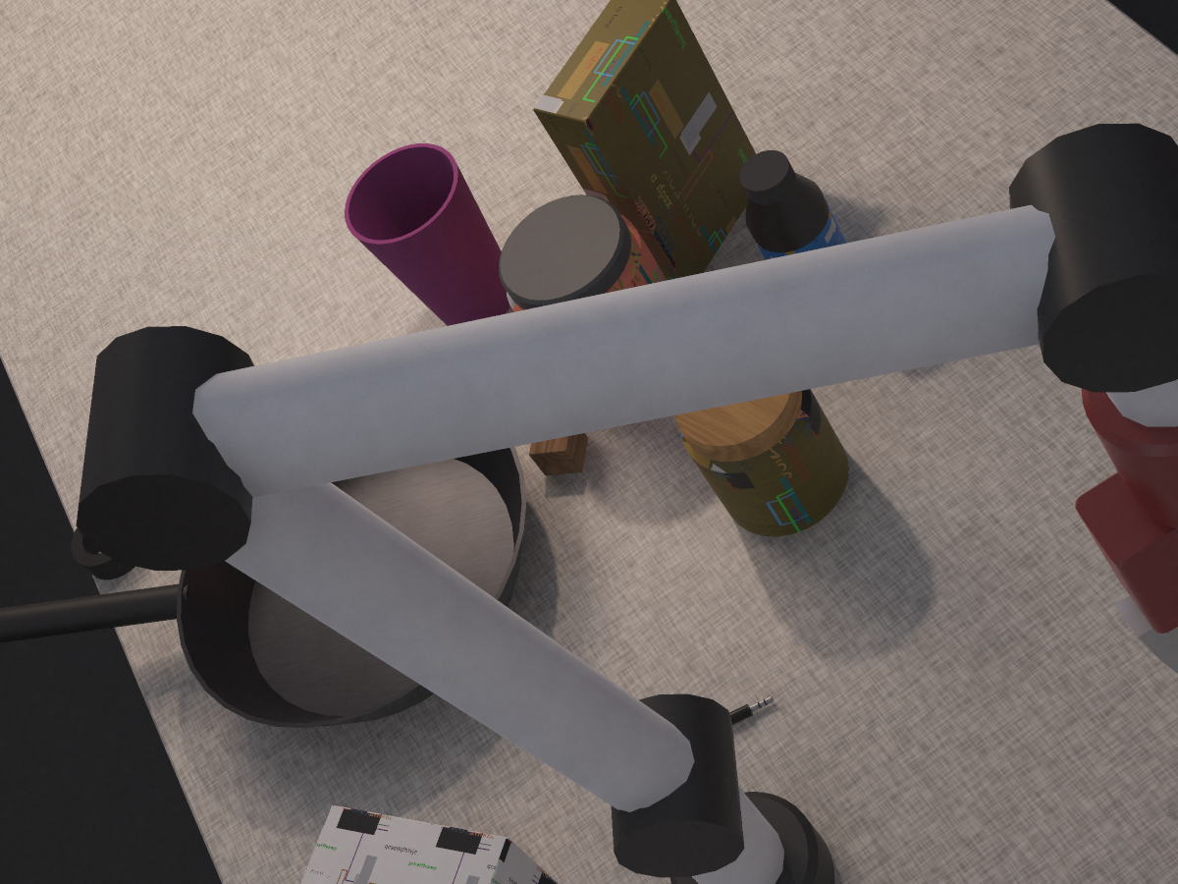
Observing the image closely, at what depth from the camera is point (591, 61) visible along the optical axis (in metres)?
1.215

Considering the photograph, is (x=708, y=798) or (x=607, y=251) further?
(x=607, y=251)

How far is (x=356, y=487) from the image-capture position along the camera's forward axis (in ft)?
4.378

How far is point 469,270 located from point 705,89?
0.191m

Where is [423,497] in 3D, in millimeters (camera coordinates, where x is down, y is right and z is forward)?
(35, -105, 1307)

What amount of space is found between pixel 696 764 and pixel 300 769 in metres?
0.364

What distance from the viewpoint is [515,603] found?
1.237 metres

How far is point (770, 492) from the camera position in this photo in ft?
3.747

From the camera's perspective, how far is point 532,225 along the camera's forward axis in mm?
1232

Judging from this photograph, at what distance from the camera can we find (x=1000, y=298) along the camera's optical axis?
667 millimetres

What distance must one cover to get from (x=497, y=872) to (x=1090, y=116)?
0.590 meters

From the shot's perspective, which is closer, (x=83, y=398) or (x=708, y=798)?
(x=708, y=798)

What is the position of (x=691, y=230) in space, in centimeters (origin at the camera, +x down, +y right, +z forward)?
(-13.3, 6.5, 129.8)

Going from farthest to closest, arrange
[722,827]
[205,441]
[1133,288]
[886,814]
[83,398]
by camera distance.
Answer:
[83,398], [886,814], [722,827], [205,441], [1133,288]

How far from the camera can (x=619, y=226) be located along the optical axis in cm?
120.2

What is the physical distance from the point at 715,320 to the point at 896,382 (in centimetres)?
54.7

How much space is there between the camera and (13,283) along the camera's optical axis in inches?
63.14
